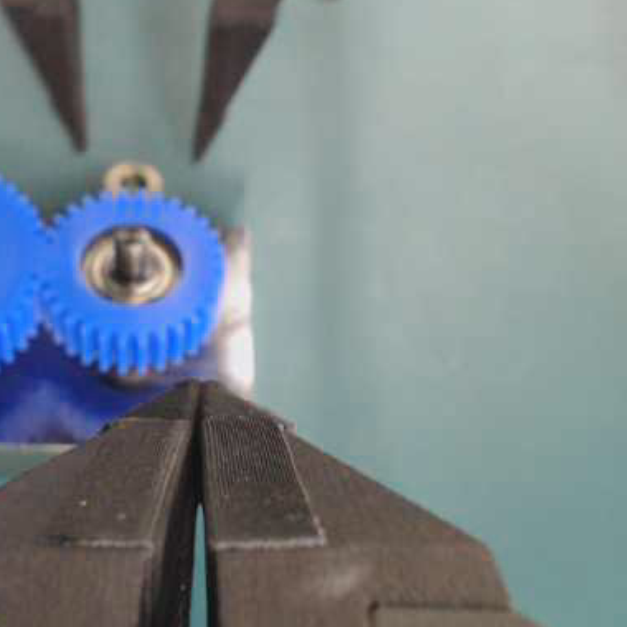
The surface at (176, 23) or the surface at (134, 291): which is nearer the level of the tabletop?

The surface at (176, 23).

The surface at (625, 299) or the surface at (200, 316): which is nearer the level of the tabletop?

The surface at (625, 299).

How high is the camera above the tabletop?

Around 357 millimeters.

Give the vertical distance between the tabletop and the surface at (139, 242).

Around 83 millimeters.

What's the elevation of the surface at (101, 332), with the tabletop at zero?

Around 67 millimeters.

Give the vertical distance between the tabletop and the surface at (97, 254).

Around 68 millimeters.

